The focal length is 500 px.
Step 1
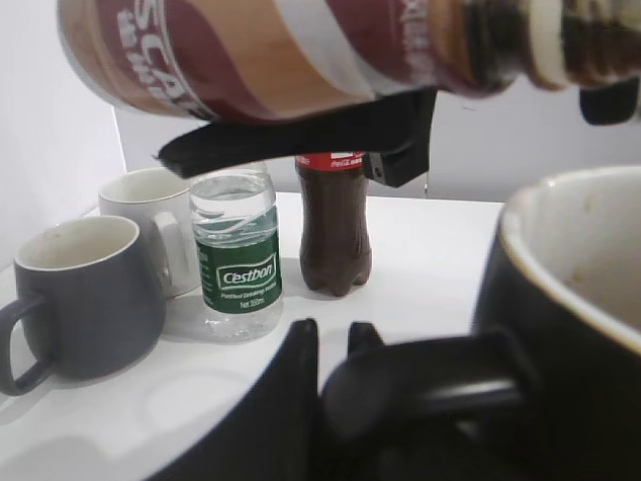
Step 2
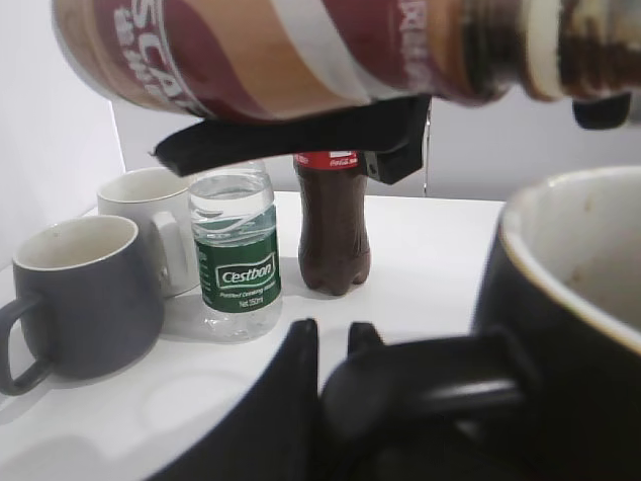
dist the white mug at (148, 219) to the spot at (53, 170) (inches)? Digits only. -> 8.9
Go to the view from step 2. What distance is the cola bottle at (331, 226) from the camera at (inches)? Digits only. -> 15.6
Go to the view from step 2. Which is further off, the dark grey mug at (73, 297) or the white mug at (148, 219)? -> white mug
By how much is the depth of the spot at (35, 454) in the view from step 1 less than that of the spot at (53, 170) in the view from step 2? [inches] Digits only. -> 10.0
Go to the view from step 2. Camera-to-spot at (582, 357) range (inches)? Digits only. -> 2.5
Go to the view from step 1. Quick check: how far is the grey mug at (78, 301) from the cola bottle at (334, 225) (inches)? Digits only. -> 7.4
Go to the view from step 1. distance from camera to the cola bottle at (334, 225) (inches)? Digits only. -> 15.6
